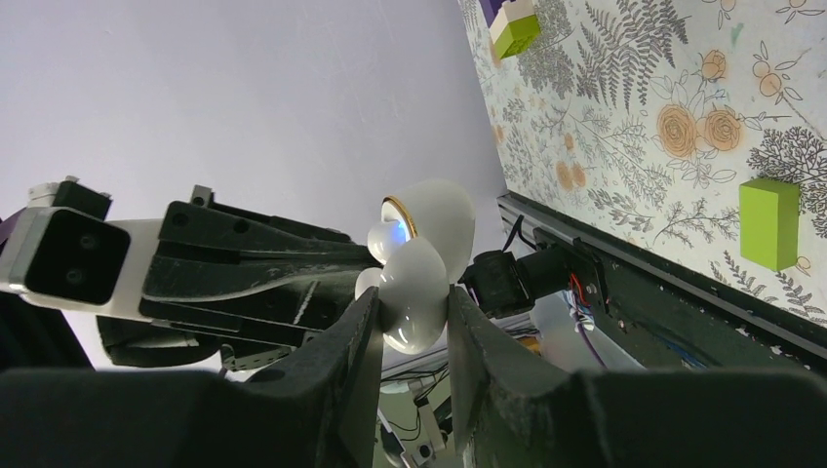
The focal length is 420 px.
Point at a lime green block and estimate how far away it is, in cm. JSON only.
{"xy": [770, 197], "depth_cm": 23.0}
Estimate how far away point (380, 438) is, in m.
0.838
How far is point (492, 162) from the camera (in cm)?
86.5
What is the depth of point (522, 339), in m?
0.913
